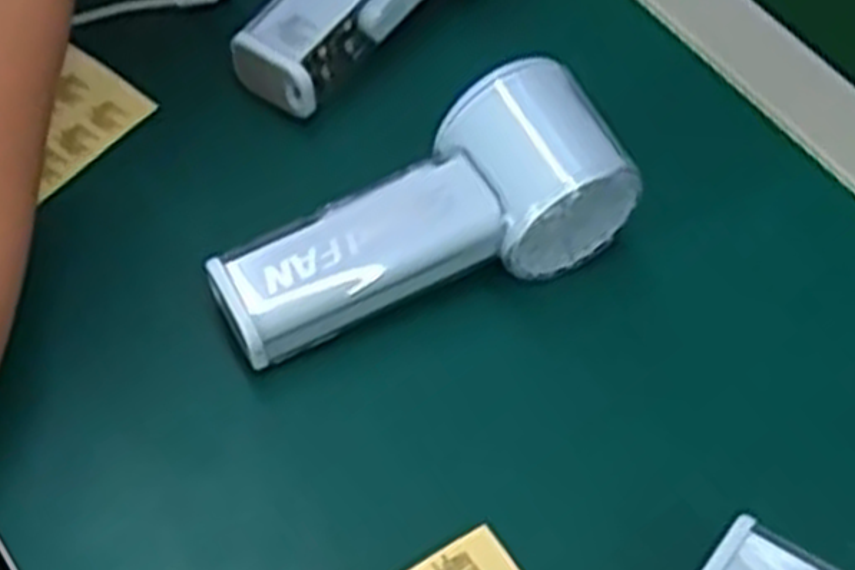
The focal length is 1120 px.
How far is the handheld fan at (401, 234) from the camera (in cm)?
40.2
